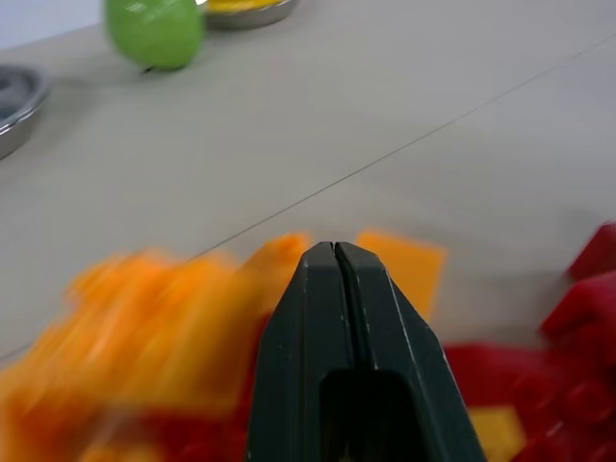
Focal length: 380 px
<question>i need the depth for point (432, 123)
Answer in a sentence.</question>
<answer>Looking through the camera, point (432, 123) is about 0.259 meters away.</answer>
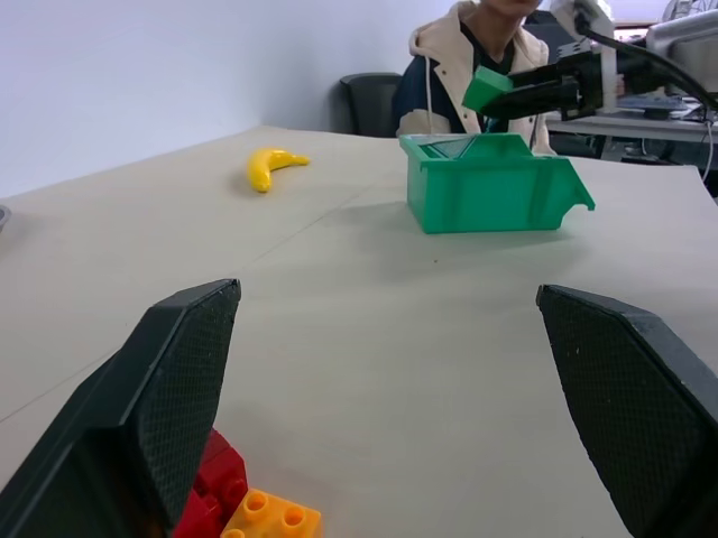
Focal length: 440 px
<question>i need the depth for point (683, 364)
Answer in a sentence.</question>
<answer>Looking through the camera, point (683, 364) is about 0.065 meters away.</answer>
